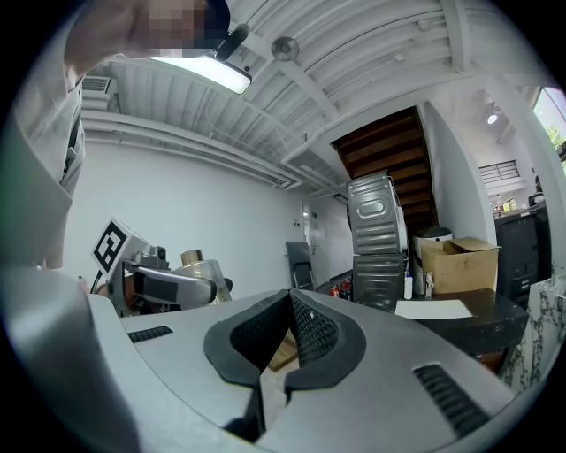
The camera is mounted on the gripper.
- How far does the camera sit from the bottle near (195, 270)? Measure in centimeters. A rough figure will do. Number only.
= 13
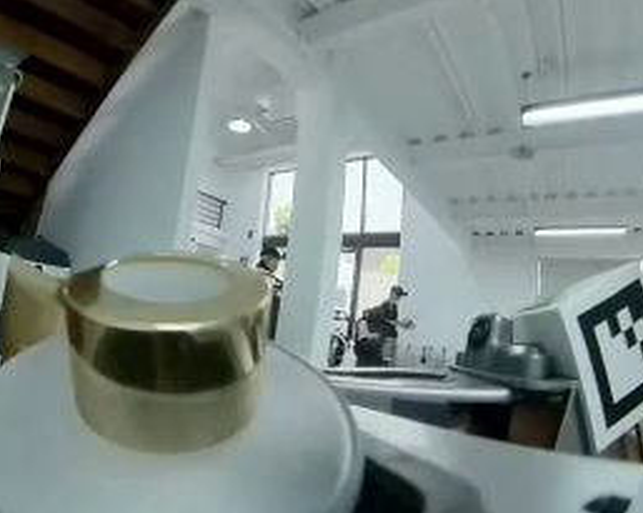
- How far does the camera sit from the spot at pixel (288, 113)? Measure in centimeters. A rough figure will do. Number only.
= 635
